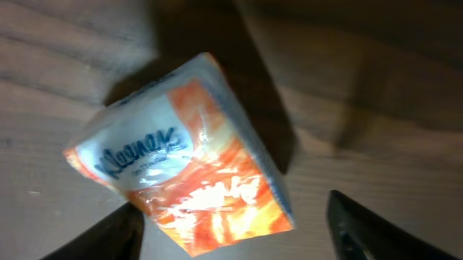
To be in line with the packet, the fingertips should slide 0.7 in to the left.
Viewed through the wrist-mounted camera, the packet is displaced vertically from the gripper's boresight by 1.5 in up.
